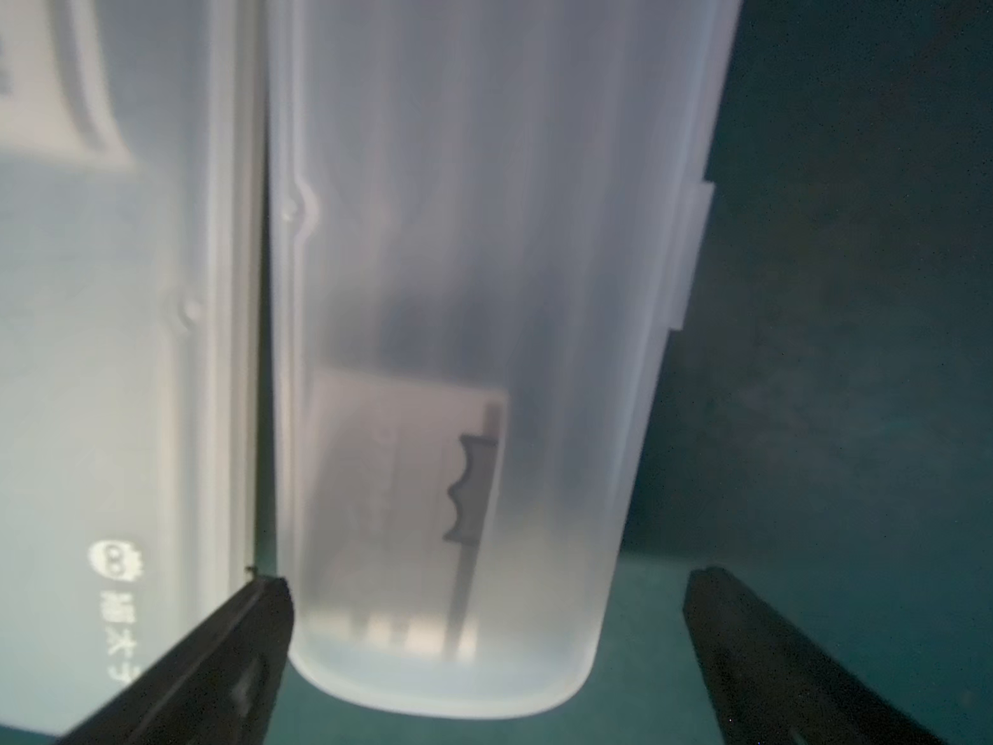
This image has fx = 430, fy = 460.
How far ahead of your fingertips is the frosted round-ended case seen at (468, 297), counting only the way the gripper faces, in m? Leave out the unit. 0.023
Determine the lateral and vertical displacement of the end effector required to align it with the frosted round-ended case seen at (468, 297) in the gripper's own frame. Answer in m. left 0.008 and up 0.061
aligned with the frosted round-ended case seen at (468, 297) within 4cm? No
